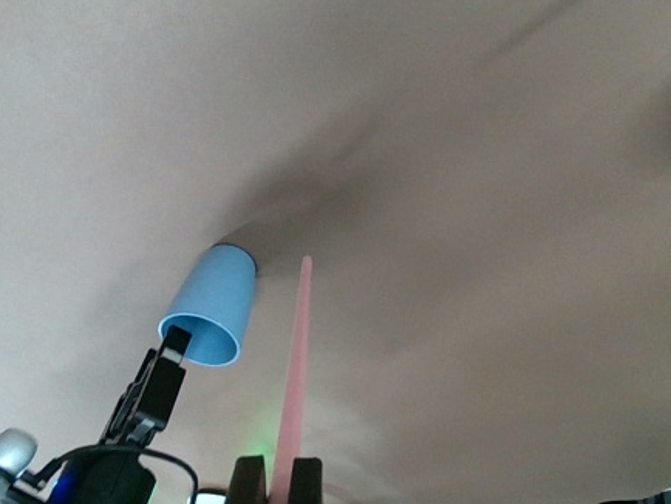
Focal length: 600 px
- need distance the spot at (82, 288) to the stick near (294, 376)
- 56.0 cm.
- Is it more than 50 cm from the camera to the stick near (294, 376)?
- No.
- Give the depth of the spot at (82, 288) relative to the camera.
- 69.8 cm.
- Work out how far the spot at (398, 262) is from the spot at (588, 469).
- 44.8 cm.
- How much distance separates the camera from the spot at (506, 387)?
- 69.6 cm.
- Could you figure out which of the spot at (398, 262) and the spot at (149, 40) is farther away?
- The spot at (398, 262).
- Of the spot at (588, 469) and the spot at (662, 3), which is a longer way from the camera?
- The spot at (588, 469).
